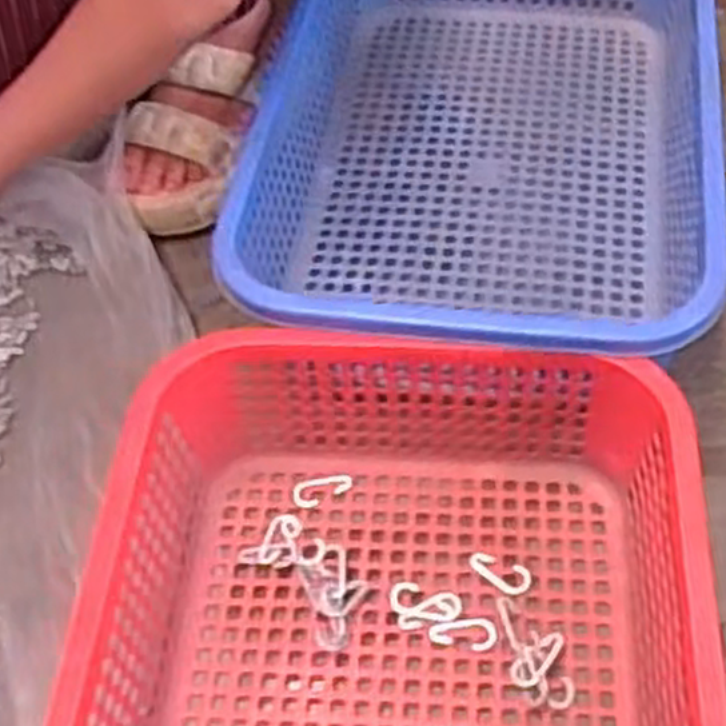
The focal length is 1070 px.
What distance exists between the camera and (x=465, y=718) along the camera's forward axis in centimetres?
57.0

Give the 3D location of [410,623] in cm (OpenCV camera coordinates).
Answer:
(2.7, 14.8, 60.4)

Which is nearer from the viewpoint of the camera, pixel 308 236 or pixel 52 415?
pixel 52 415

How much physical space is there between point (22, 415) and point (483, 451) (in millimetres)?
301

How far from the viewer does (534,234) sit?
2.517 ft

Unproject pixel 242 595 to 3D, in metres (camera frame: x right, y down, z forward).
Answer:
(-0.070, 0.135, 0.623)

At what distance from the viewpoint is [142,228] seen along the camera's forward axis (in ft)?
2.474

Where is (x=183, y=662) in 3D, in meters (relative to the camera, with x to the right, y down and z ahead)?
(-0.100, 0.168, 0.601)

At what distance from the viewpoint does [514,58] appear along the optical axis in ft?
2.945

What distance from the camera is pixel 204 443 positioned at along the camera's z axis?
26.33 inches

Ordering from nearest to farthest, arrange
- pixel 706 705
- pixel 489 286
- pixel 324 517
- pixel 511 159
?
1. pixel 706 705
2. pixel 324 517
3. pixel 489 286
4. pixel 511 159

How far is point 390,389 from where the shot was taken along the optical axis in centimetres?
64.1

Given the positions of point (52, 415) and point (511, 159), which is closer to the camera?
point (52, 415)

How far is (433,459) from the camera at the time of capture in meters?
0.675

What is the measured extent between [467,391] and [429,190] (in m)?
0.219

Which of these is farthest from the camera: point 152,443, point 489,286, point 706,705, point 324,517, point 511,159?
point 511,159

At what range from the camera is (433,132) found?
841mm

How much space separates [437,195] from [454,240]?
0.049 metres

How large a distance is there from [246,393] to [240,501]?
2.62 inches

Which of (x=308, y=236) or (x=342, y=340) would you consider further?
(x=308, y=236)

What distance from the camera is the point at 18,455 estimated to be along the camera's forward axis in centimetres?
68.8

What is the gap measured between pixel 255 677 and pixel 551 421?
225 mm

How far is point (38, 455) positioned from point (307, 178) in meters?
0.282
